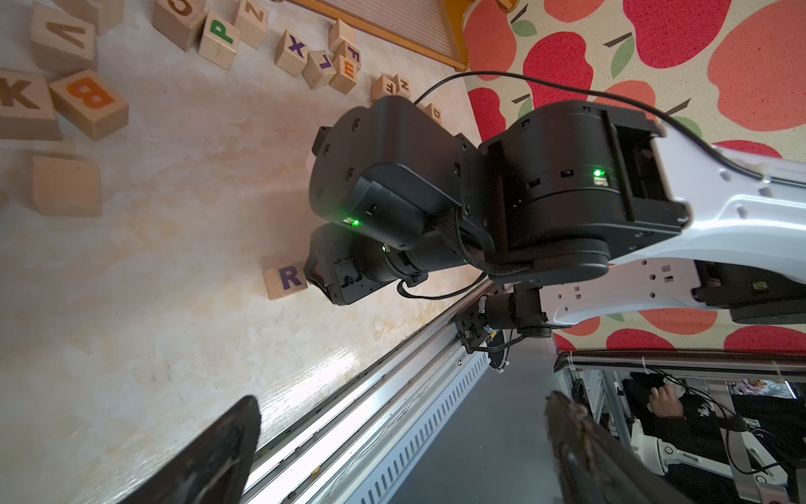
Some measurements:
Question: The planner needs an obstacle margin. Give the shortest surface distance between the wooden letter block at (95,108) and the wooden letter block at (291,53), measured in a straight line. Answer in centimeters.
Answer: 18

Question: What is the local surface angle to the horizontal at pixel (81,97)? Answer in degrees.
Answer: 3

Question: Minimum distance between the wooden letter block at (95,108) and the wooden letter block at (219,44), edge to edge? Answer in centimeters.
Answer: 10

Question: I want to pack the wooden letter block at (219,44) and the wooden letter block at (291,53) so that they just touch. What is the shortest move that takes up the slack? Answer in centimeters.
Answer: 5

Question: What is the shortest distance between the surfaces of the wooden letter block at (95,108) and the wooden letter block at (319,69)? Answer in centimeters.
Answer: 20

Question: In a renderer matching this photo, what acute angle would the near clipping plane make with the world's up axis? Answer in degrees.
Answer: 43

